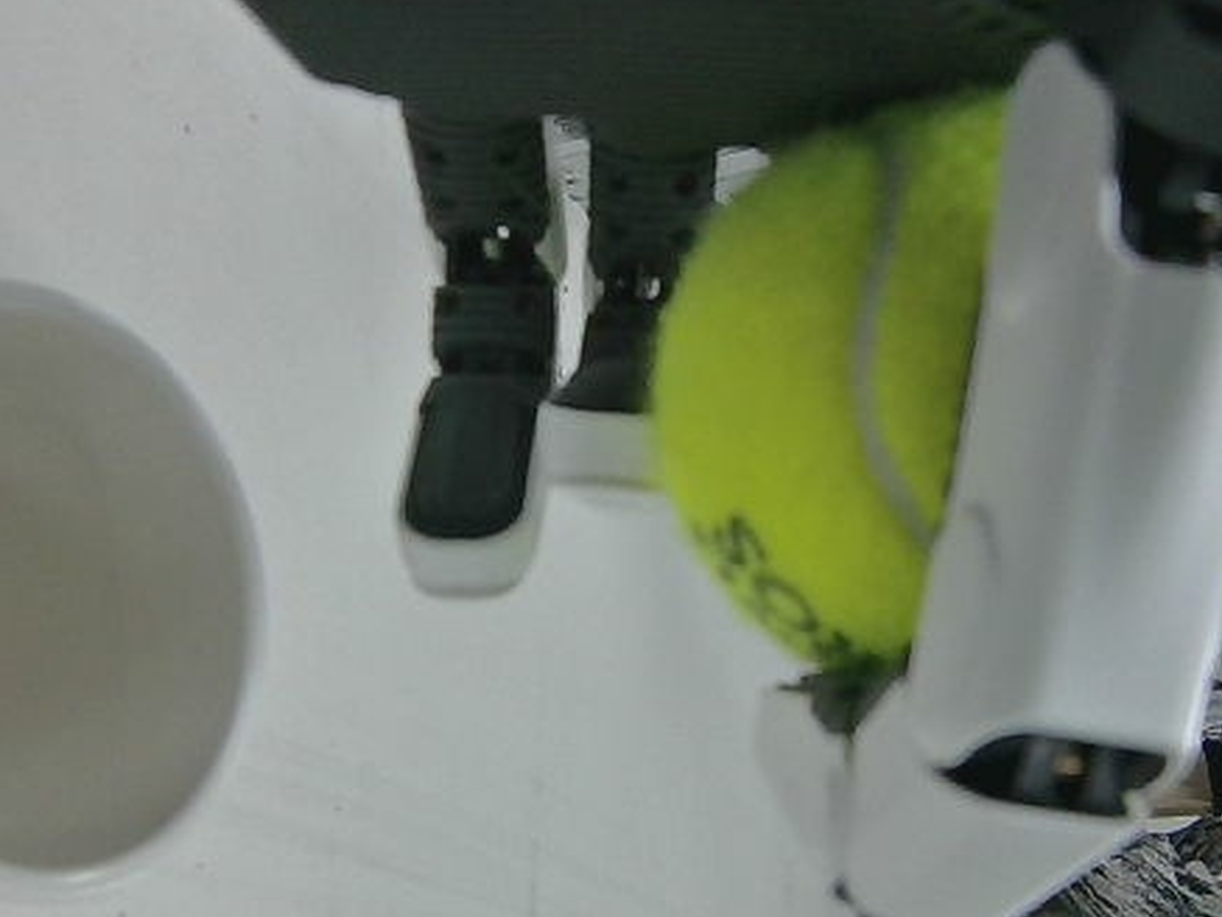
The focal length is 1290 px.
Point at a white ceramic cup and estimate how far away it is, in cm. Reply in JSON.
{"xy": [9, 599], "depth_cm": 26.2}
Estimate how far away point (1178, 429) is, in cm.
8.6
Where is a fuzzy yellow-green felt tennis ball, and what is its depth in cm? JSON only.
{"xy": [890, 390], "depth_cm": 10.2}
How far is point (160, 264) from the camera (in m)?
0.371
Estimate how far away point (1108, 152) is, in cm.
8.3
